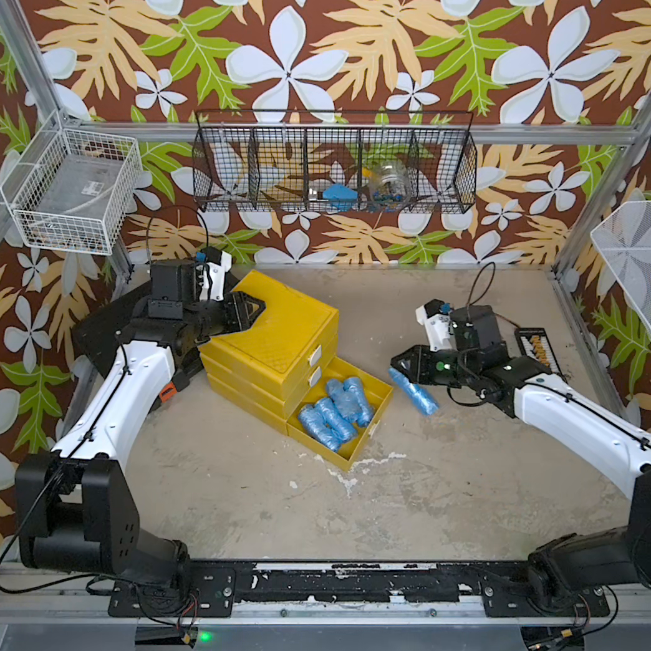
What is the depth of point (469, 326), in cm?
67.9
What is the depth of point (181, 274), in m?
0.658
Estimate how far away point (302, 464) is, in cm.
89.8
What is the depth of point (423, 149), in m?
0.970
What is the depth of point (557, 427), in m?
0.556
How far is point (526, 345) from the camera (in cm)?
106.2
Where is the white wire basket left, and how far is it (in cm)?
(68, 187), 87.1 cm
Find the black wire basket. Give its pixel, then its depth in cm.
(279, 159), 98.2 cm
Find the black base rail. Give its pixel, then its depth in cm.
(418, 589), 76.6 cm
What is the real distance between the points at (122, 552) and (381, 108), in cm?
87.0
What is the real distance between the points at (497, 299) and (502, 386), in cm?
61.4
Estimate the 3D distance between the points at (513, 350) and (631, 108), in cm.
55.7
